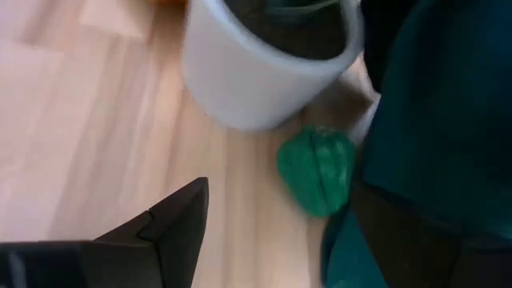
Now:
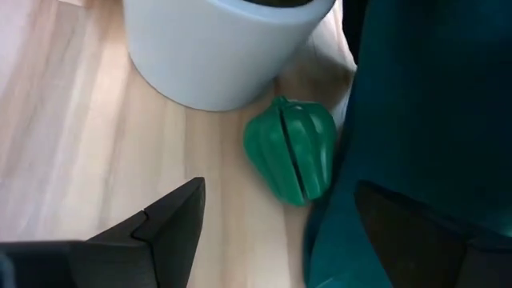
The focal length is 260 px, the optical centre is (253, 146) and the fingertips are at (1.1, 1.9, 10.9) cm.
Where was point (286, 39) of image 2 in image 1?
[318, 85]
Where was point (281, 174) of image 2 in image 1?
[308, 190]
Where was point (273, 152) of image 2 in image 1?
[302, 171]
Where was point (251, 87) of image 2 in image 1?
[282, 115]
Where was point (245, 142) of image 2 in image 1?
[278, 160]
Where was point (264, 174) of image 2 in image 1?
[293, 189]
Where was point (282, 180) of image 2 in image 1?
[309, 195]
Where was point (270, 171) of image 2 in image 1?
[298, 187]
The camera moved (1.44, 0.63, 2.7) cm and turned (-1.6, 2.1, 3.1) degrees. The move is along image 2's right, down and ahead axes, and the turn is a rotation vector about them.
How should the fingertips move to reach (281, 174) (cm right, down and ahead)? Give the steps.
Same point in image 1: (308, 190)
Lens distortion: small
Without the rotation = (308, 190) rotated by (1.6, -2.1, -3.1) degrees = (300, 180)
Disparity in x = 300 - 281 = 19 px
Pixels from centre = 300 - 253 = 47 px
Depth = (focal length * move right - pixels from centre * move ahead) / disparity = (260 * 1.44 - 47 * 2.7) / 19 = (374.4 - 126.9) / 19 = 247.5 / 19 = 13.0 cm
Right of the camera = (x - centre x) * depth / focal length = (281 - 253) * 13.0 / 260 = 1.4 cm
Down from the camera = (y - centre y) * depth / focal length = (174 - 146) * 13.0 / 260 = 1.4 cm
Offset = (right, down, depth) - fingertips = (1.4, 1.4, 13.0) - (1.1, 1.9, 10.9) = (0.3, -0.5, 2.1) cm
Between the fingers? no
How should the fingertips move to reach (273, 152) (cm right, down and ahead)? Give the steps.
Same point in image 1: (302, 171)
Lens distortion: small
Without the rotation = (302, 171) rotated by (1.6, -2.1, -3.1) degrees = (293, 161)
Disparity in x = 293 - 273 = 20 px
Pixels from centre = 293 - 253 = 40 px
Depth = (focal length * move right - pixels from centre * move ahead) / disparity = (260 * 1.44 - 40 * 2.7) / 20 = (374.4 - 108) / 20 = 266.4 / 20 = 13.3 cm
Right of the camera = (x - centre x) * depth / focal length = (273 - 253) * 13.3 / 260 = 1.0 cm
Down from the camera = (y - centre y) * depth / focal length = (152 - 146) * 13.3 / 260 = 0.3 cm
Offset = (right, down, depth) - fingertips = (1.0, 0.3, 13.3) - (1.1, 1.9, 10.9) = (-0.1, -1.6, 2.4) cm
Between the fingers? no
